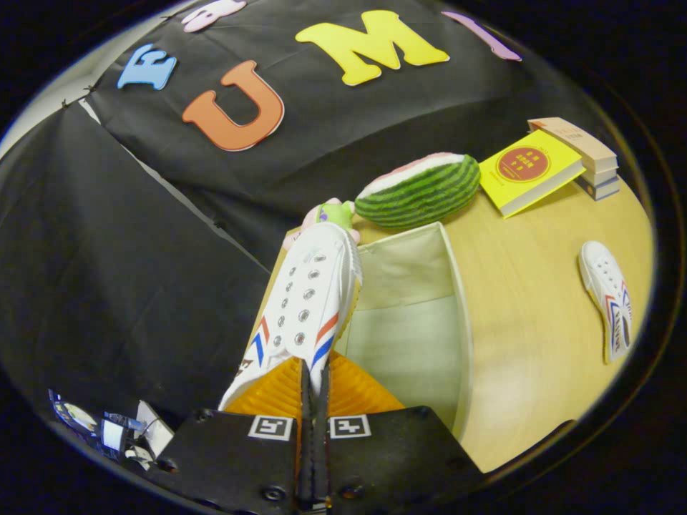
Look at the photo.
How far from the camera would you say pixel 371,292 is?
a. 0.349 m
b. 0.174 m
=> a
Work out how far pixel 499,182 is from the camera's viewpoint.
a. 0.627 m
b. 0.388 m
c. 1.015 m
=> b
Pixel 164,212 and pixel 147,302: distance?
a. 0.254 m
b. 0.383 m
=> b
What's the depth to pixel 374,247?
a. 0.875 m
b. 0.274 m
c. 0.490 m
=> b
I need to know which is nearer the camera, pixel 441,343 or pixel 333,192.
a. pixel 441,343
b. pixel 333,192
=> a
